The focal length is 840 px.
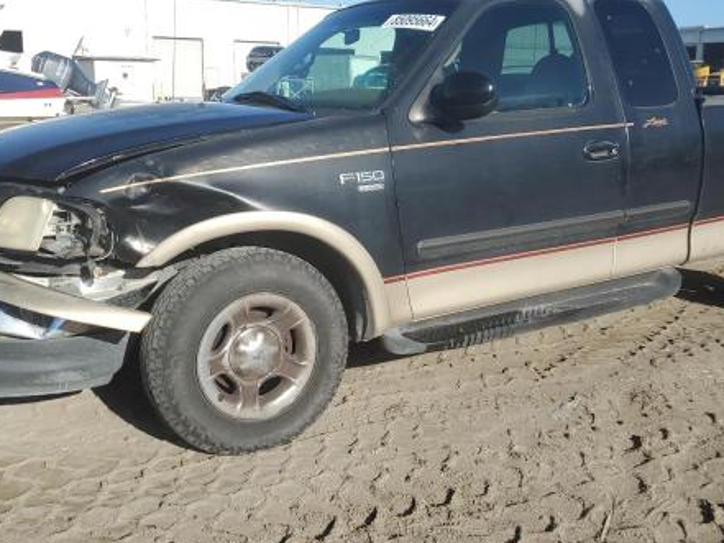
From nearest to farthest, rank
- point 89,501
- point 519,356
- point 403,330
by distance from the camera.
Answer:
point 89,501 → point 403,330 → point 519,356

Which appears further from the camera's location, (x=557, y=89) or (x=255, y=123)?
(x=557, y=89)

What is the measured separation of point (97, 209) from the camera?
127 inches

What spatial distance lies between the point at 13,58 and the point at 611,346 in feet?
44.7

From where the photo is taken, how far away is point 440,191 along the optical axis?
384 cm

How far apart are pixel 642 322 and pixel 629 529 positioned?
8.87ft

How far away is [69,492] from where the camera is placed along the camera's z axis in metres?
3.34

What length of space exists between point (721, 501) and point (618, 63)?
2427mm

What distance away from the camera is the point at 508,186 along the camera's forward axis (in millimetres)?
4018

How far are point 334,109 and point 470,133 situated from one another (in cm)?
66

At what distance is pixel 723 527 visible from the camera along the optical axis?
2983 millimetres

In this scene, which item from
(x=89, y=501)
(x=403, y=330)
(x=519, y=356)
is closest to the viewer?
(x=89, y=501)

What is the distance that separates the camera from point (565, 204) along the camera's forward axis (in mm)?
4221

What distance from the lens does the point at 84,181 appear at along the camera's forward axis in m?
3.25

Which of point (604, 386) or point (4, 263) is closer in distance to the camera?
point (4, 263)

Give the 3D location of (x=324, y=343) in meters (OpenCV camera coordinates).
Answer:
(-0.16, 0.31, 3.67)

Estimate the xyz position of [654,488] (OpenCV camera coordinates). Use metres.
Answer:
(1.15, 0.85, 3.28)

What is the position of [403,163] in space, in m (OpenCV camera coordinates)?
(0.18, -0.49, 3.75)

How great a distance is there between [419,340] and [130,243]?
1387 millimetres

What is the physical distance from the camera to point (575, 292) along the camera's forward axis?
4439mm

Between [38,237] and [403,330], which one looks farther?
[403,330]

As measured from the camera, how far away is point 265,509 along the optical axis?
3.19 metres

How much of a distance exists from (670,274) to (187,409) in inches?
116
